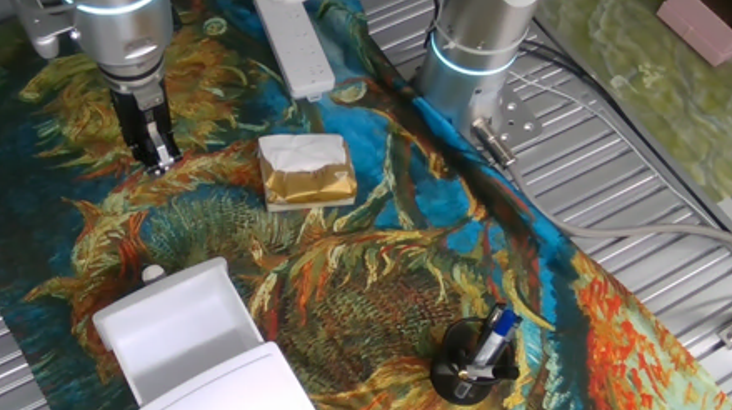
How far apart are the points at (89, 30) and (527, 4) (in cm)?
57.0
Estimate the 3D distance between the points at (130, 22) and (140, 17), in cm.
1.0
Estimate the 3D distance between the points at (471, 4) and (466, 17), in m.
0.022
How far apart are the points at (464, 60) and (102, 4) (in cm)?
57.0
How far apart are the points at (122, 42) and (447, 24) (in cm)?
51.0
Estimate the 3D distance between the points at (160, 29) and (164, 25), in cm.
0.6
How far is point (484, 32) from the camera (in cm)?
100.9
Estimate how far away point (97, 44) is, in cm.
71.9
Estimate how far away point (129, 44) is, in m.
0.719
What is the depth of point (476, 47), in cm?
103.6
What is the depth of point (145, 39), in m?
0.724
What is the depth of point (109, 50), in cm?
72.4
